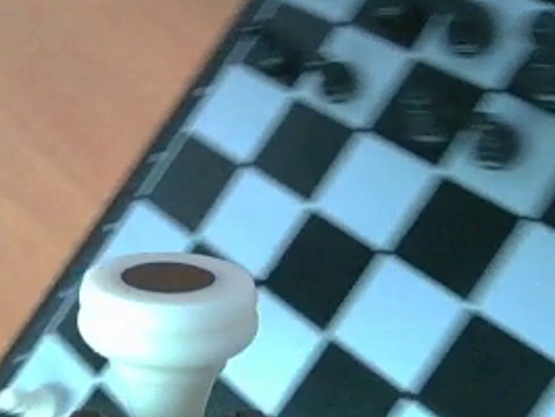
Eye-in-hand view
Which is nearest the camera out of point (63, 255) and point (414, 276)? Tell me briefly.
That would be point (414, 276).
Which is nearest the camera out of point (528, 119) and point (36, 361)? Tell me briefly.
That would be point (528, 119).
Which is nearest the camera out of point (101, 165) and point (428, 21)? Tell me briefly.
That would be point (428, 21).
the camera and point (439, 7) more than 6in apart?
Yes.
Estimate the distance that separates point (36, 361) and point (63, 255). Tell me briefly.
Roughly 2.0in.
